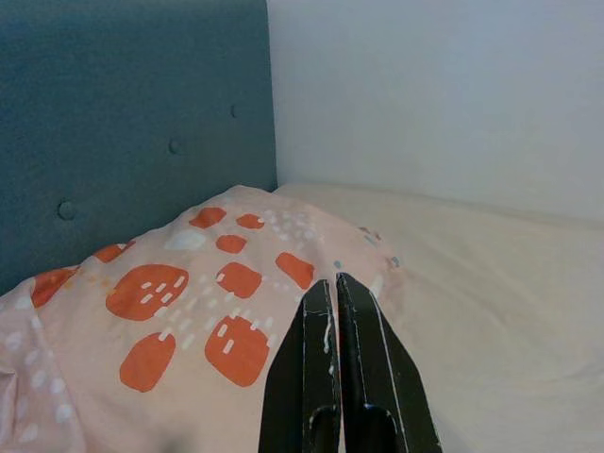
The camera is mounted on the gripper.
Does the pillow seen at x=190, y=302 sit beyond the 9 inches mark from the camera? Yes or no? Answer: Yes.
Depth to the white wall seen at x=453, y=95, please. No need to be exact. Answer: 34 inches.
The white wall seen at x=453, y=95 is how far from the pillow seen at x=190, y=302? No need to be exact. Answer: 30 inches.
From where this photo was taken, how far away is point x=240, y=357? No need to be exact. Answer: 15 inches.
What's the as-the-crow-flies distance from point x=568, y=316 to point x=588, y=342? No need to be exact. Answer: 2 inches.
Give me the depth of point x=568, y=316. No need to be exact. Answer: 26 inches.
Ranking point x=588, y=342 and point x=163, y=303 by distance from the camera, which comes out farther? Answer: Point x=588, y=342.
